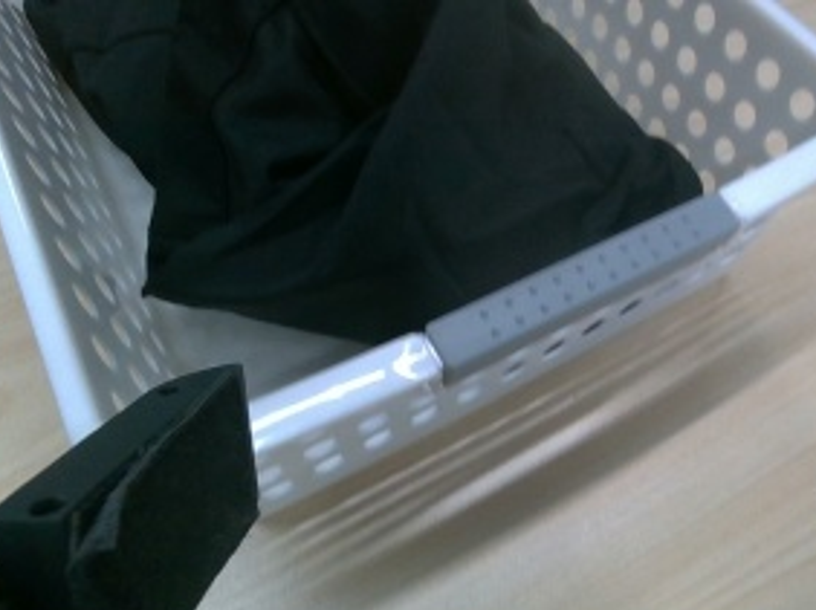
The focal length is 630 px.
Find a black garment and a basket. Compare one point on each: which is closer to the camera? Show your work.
Black garment: at (386, 148), depth ~ 16.1 cm
Basket: at (730, 82), depth ~ 20.6 cm
Depths: 16.1 < 20.6
Closer: black garment
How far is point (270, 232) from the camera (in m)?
0.168
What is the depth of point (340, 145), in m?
0.167
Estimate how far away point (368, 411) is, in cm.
12.2
